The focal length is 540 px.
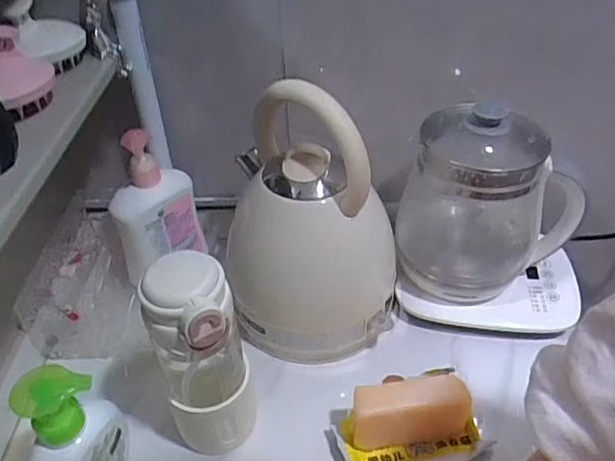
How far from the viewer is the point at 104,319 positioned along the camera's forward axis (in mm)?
615

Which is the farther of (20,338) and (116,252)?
(116,252)

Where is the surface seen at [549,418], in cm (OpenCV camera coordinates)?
(12.4, 9.7, 27.6)

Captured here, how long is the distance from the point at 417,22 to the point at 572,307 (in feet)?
1.167

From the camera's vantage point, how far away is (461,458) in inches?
19.04

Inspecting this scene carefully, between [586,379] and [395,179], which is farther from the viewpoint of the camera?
[395,179]

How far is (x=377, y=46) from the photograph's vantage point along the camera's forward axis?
598mm

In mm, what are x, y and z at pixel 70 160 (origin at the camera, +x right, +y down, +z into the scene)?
(-295, -88, 669)

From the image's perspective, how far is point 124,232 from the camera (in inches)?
23.27

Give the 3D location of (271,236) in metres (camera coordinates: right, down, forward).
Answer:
(-0.036, 0.006, 0.534)

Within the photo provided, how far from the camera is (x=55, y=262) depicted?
0.612 metres

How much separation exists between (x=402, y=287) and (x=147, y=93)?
0.358m

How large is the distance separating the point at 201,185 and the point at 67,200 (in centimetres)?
16.3

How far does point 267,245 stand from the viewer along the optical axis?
539 millimetres

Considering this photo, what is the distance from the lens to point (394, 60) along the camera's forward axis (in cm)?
66.7

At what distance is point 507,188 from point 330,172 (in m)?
0.173

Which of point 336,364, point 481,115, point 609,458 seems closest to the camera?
point 609,458

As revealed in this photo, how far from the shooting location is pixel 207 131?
0.926 metres

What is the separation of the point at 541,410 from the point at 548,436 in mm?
16

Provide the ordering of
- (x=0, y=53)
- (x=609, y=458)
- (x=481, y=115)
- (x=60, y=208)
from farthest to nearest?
1. (x=60, y=208)
2. (x=481, y=115)
3. (x=0, y=53)
4. (x=609, y=458)

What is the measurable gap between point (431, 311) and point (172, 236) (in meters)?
0.305

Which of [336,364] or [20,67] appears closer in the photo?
[20,67]

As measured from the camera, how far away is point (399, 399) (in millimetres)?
475
